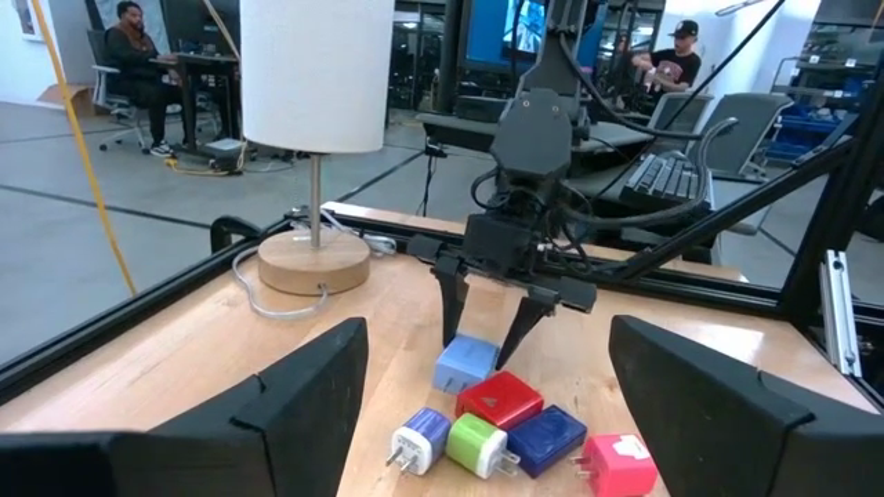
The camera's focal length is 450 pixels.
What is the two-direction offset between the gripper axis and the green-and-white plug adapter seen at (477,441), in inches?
right 0.4 in; down 6.8 in
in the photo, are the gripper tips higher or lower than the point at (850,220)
lower
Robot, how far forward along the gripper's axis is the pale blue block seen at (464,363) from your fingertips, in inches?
9.3 in
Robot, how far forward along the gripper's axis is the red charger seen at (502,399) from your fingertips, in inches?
7.6 in
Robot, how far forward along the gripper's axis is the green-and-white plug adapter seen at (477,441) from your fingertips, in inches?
5.9 in
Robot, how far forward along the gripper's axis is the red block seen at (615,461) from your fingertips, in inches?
5.4 in
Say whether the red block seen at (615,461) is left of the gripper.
no
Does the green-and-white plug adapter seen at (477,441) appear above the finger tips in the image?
no
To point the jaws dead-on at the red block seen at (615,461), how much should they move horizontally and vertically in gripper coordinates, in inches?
right 4.1 in; down 7.0 in
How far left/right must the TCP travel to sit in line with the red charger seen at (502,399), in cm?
right 3.3 cm
